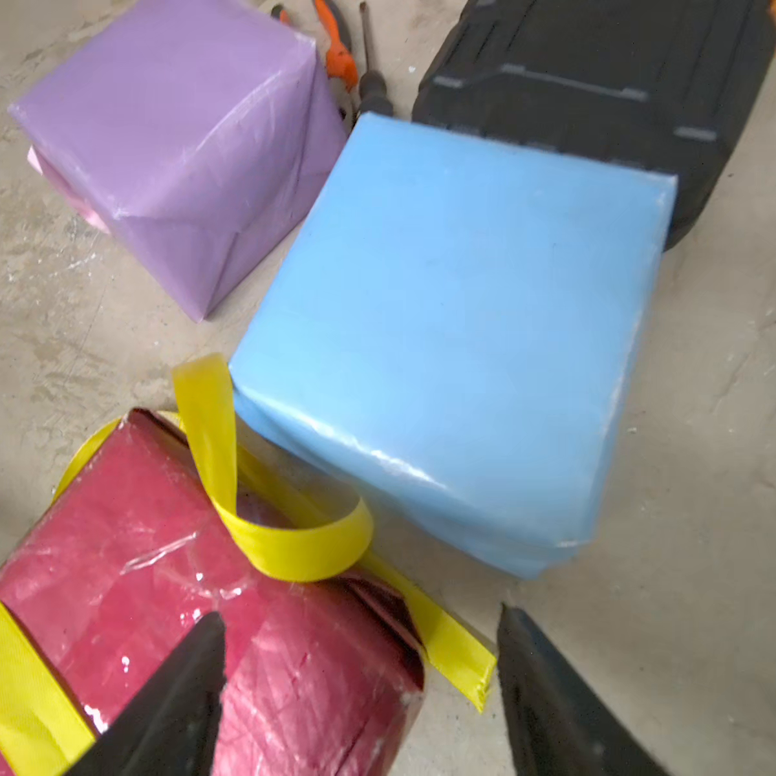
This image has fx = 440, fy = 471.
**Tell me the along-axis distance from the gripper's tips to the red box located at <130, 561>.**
3.8 centimeters

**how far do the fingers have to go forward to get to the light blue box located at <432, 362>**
7.1 centimeters

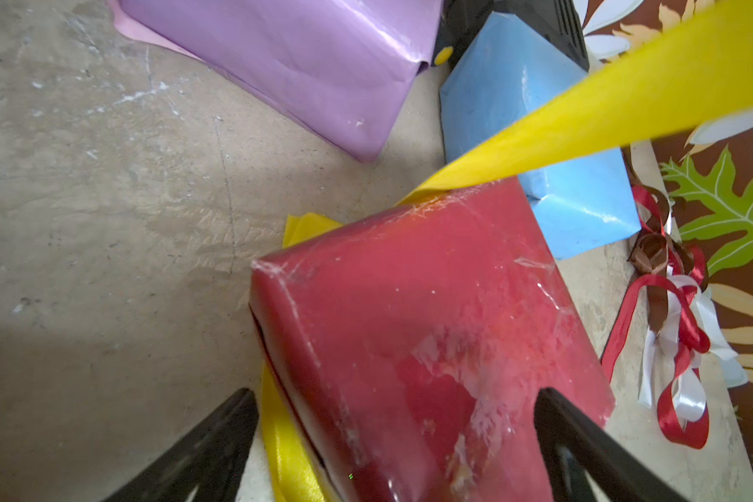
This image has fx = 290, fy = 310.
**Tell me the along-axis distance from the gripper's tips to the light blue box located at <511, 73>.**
14.6 centimeters

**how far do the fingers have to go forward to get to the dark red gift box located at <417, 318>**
1.1 centimeters

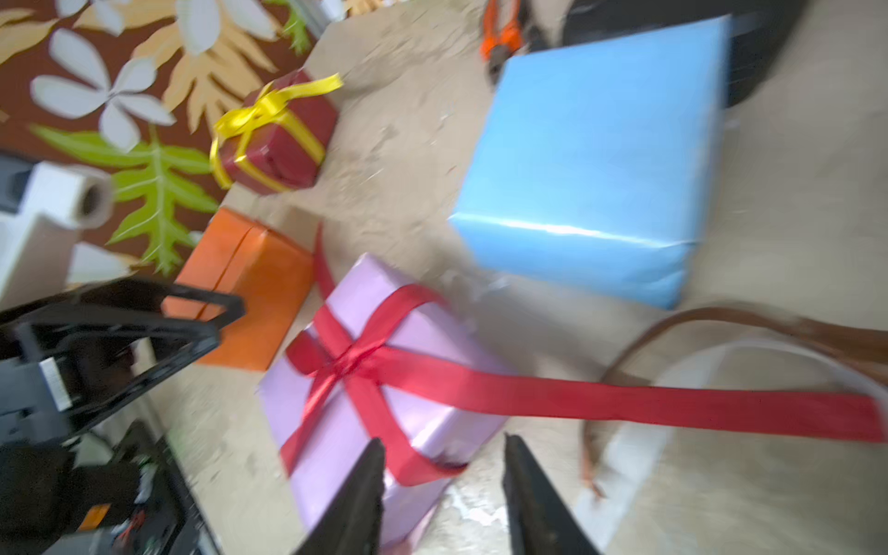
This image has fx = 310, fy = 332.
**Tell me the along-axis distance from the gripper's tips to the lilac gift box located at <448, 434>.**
5.2 centimeters

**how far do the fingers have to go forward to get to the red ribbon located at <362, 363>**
8.7 centimeters

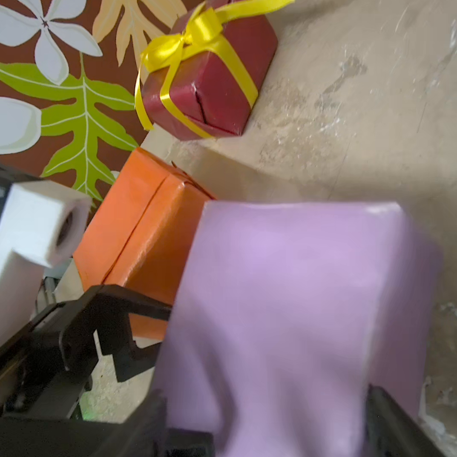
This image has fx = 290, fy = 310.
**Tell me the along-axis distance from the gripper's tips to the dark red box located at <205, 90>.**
26.0 centimeters

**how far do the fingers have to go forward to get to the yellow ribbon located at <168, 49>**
33.0 centimeters

